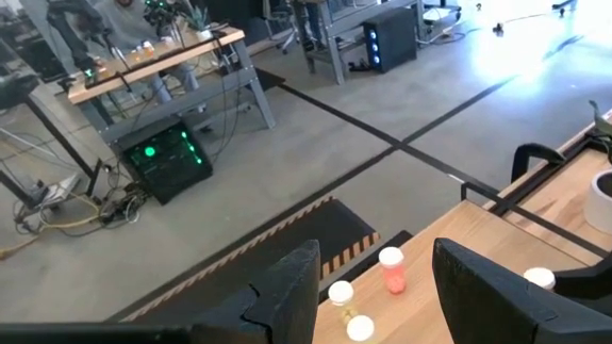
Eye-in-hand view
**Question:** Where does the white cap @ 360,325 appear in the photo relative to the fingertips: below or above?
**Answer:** Below

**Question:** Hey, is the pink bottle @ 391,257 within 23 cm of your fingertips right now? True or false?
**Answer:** False

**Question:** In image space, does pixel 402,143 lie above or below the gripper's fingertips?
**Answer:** Above

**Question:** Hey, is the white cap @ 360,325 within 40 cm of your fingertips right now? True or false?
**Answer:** True

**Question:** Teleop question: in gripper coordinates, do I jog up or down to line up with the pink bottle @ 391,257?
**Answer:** Down

